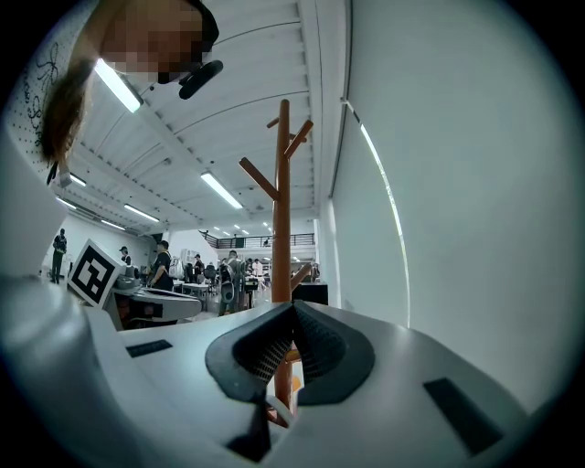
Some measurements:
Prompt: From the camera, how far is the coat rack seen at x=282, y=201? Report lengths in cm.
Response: approximately 25.9 cm

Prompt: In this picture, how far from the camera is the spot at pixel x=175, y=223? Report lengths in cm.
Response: approximately 377.8 cm

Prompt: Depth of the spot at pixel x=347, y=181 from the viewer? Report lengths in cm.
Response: approximately 140.2 cm

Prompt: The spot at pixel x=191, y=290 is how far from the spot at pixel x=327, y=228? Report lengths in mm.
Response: approximately 4172 mm

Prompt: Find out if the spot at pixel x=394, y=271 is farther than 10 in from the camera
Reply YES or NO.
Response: YES

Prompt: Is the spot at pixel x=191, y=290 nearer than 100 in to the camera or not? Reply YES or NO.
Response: NO

